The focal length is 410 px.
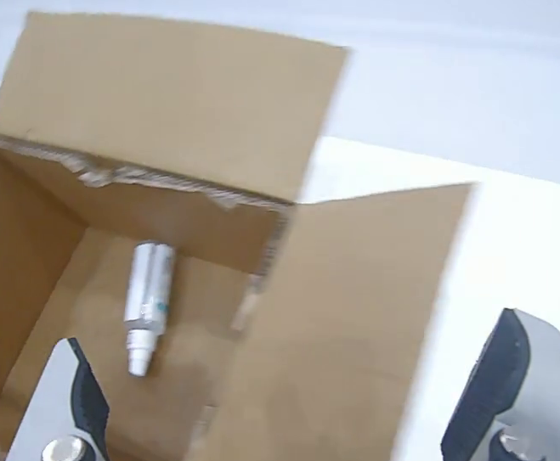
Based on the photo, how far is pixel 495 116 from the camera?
1.222 meters

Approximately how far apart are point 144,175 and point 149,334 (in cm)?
16.3

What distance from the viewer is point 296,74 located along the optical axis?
0.309 m

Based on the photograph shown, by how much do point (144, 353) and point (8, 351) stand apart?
15.7 cm

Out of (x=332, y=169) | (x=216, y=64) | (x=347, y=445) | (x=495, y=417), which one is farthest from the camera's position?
(x=332, y=169)

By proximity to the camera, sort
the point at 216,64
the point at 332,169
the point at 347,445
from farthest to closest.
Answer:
the point at 332,169, the point at 216,64, the point at 347,445

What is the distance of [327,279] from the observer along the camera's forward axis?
0.228m

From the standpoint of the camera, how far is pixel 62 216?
456 mm

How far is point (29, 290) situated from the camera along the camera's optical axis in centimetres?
43.7

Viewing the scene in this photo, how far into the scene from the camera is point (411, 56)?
4.571 feet

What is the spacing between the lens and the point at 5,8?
1.853 meters

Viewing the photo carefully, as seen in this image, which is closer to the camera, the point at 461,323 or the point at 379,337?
the point at 379,337

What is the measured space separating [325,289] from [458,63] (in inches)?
53.90

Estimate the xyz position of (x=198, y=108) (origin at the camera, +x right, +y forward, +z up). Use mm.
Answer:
(-61, 321, 89)

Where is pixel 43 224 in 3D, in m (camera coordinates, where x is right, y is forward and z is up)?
(-0.243, 0.439, 0.005)

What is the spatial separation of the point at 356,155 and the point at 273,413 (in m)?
0.349

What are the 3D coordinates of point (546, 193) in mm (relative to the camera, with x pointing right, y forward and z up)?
(280, 418, 40)

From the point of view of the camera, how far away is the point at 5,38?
1.734m

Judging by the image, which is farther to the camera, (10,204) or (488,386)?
(10,204)

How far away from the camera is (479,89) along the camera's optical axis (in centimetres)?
128.1

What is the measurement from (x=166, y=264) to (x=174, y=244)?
23mm

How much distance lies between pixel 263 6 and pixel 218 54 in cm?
148.6

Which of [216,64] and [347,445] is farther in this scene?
[216,64]
